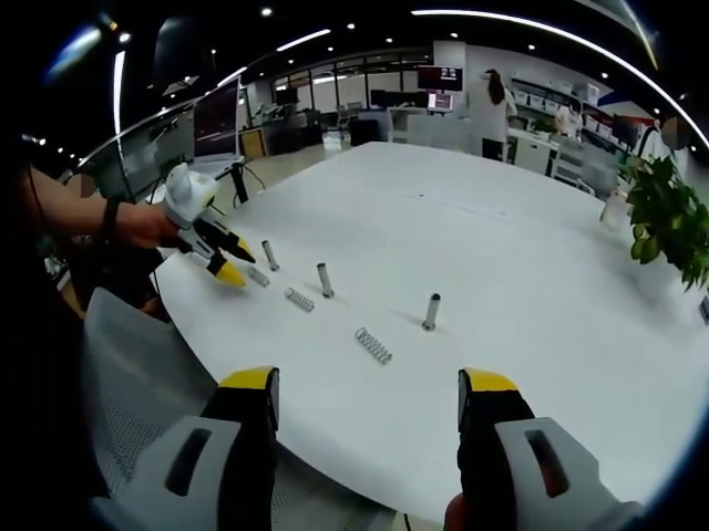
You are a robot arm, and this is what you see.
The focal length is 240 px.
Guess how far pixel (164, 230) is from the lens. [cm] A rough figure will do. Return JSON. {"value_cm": 24}
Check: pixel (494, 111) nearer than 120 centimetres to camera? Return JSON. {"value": false}
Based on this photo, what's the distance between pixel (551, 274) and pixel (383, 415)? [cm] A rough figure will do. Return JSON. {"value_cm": 38}
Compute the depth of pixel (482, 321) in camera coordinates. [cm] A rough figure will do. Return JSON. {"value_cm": 29}
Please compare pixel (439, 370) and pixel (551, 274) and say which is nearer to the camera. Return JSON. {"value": "pixel (439, 370)"}
